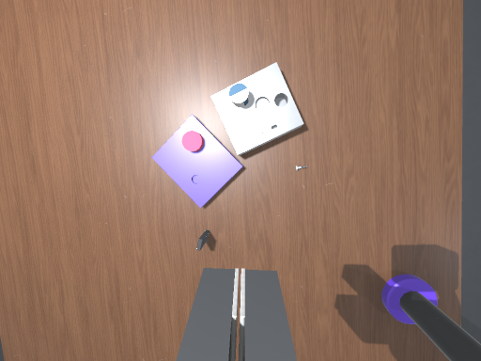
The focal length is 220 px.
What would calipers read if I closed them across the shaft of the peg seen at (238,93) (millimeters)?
33 mm
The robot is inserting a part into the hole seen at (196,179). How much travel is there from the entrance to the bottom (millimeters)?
4 mm
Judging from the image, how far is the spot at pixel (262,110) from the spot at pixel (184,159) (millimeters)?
177 mm
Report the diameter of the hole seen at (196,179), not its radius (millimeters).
18 mm
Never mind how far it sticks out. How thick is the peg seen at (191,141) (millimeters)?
39 mm
